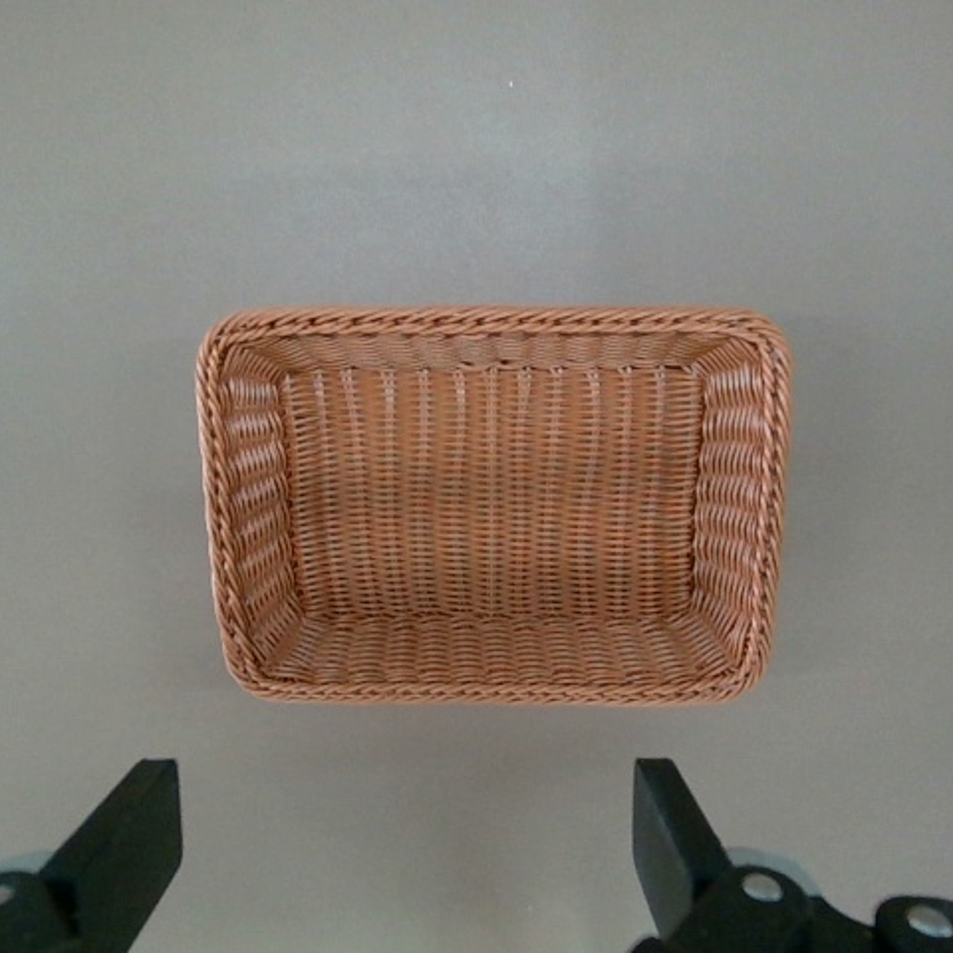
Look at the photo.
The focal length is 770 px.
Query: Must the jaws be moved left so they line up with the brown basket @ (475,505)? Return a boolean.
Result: false
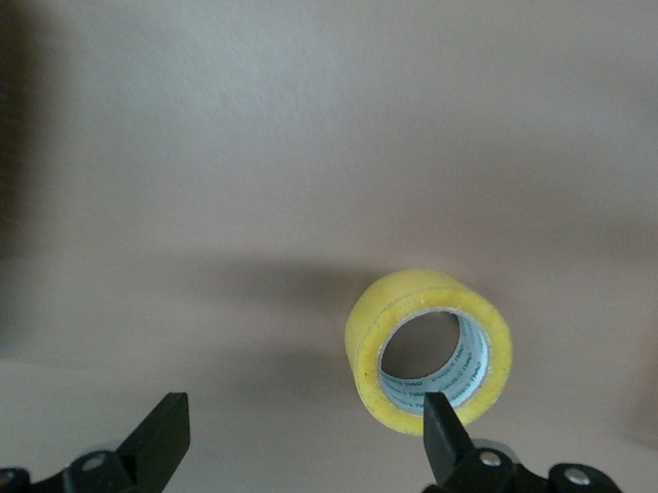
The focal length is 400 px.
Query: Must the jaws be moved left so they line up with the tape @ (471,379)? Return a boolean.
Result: false
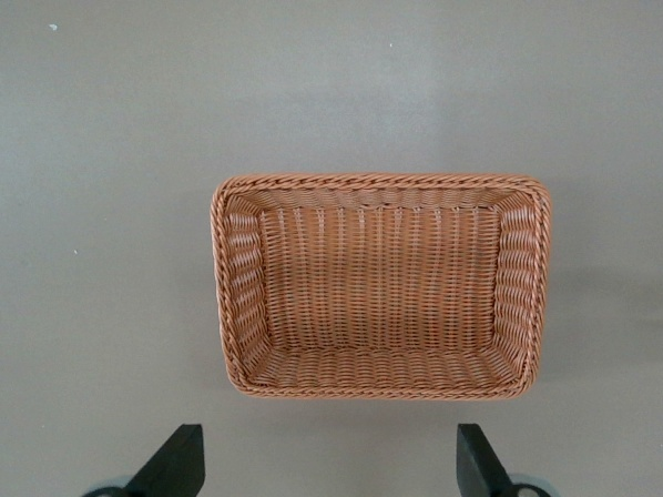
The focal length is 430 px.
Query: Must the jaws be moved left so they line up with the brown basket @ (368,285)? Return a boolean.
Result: false
